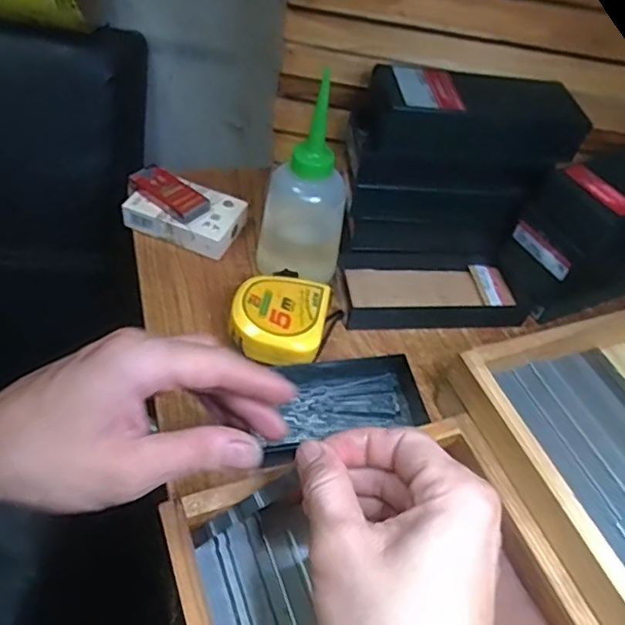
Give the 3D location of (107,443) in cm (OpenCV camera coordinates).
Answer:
(-8.9, 5.7, 25.8)

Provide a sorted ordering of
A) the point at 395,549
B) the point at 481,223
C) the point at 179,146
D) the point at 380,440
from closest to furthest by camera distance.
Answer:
1. the point at 395,549
2. the point at 380,440
3. the point at 481,223
4. the point at 179,146

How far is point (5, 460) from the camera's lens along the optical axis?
25.2 centimetres

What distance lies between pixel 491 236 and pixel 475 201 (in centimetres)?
4.0

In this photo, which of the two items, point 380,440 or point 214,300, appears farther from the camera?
point 214,300

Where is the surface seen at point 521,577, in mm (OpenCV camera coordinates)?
(120, 152, 341)

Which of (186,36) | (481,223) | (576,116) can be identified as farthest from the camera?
(186,36)

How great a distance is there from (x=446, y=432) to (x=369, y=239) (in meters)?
0.174

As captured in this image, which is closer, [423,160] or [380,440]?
[380,440]

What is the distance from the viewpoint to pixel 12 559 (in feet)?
2.097

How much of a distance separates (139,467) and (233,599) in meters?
0.110

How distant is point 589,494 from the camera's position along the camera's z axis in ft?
1.134

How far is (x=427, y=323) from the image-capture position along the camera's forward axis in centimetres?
47.2

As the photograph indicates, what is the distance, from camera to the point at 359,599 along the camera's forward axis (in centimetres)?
21.8

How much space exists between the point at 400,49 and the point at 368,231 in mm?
137

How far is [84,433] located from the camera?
0.840 ft

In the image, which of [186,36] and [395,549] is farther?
[186,36]

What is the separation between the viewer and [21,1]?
0.569 meters

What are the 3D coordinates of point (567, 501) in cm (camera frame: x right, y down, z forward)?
(14.0, 10.3, 32.6)

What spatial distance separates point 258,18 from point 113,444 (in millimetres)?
568

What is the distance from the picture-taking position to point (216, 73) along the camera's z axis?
2.329 ft

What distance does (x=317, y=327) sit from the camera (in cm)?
41.8

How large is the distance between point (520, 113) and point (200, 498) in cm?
33.4
